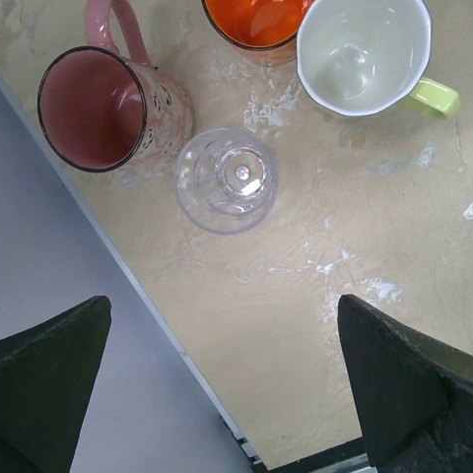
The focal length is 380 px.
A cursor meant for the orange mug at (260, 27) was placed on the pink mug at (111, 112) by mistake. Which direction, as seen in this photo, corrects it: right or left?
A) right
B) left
A) right
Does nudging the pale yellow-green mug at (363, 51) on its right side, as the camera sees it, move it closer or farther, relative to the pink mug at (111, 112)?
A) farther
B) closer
B) closer
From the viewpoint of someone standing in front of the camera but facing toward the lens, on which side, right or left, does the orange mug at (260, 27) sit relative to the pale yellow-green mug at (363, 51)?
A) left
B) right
B) right
